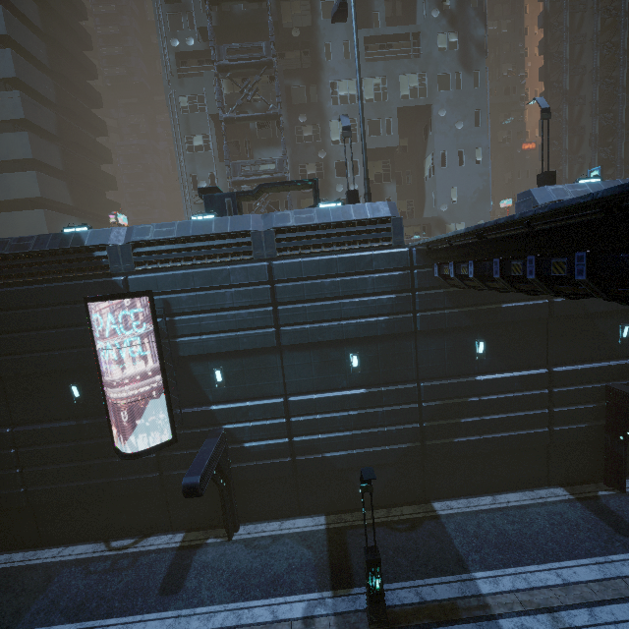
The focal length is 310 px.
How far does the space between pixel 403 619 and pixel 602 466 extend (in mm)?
12381

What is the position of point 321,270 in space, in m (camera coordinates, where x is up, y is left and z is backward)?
(1.84, -0.31, -13.23)

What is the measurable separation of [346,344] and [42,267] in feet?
43.2

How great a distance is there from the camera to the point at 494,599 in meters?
10.4

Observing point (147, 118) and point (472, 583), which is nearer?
point (472, 583)

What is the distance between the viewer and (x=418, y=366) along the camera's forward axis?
46.5 ft

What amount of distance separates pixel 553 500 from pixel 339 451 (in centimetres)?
998

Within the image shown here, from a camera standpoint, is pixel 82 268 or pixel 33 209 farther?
pixel 33 209

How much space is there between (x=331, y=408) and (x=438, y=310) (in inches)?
253

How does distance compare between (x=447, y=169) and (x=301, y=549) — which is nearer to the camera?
(x=301, y=549)

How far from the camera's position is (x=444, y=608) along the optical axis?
10.3 meters

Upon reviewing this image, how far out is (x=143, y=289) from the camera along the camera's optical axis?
13047 mm

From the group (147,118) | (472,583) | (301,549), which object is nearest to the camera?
(472,583)

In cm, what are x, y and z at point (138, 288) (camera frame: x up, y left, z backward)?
(108, 731, -1304)

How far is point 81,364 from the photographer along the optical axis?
43.8 feet

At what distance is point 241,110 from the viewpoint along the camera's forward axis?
24.1m

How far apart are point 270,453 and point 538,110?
64837 mm

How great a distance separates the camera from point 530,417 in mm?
14445

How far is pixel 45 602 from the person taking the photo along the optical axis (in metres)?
11.9

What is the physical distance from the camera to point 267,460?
14305mm

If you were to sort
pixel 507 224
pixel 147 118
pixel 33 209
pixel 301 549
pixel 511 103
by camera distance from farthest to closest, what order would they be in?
pixel 147 118 > pixel 511 103 > pixel 33 209 > pixel 301 549 > pixel 507 224

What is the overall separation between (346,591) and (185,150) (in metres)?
29.8

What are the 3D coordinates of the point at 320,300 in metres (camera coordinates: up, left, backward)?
(0.62, -0.28, -13.60)
